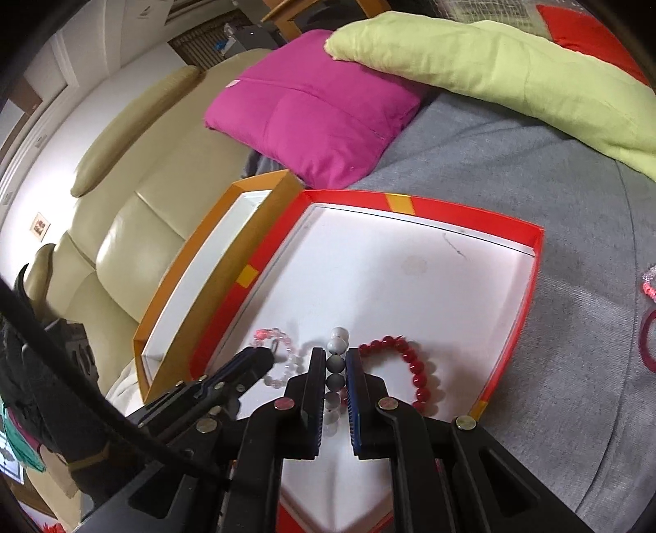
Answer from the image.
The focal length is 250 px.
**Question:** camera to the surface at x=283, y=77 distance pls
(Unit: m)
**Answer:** About 0.299 m

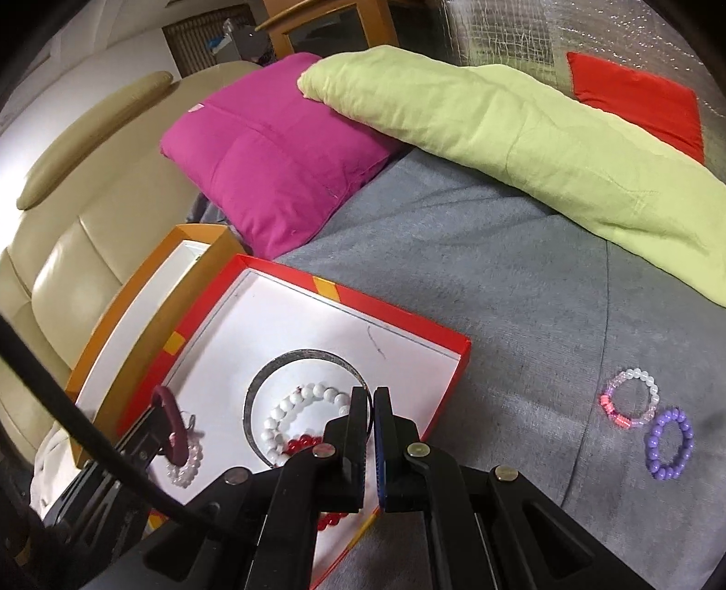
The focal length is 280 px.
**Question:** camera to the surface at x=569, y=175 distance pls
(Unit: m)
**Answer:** About 0.205 m

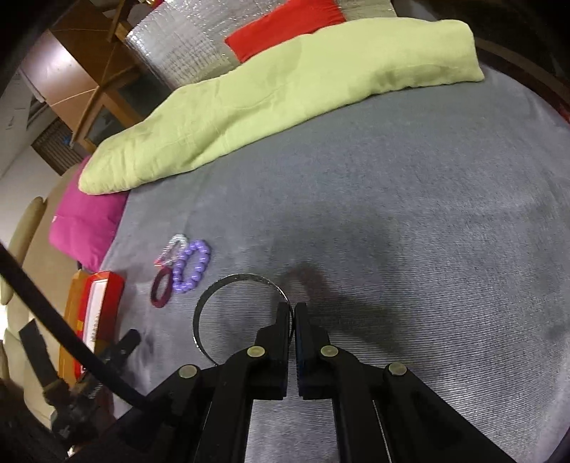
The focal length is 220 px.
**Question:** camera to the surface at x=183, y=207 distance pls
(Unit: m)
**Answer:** About 0.288 m

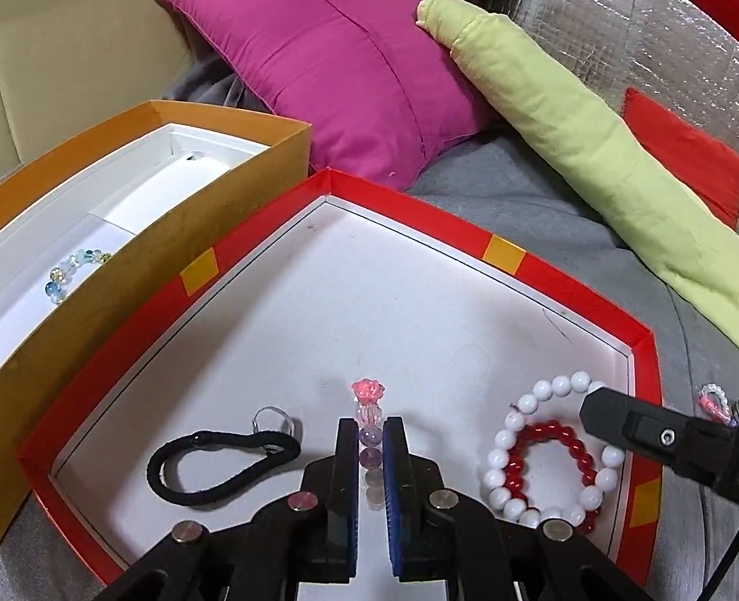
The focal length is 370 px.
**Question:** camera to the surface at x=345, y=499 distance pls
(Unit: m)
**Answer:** About 0.078 m

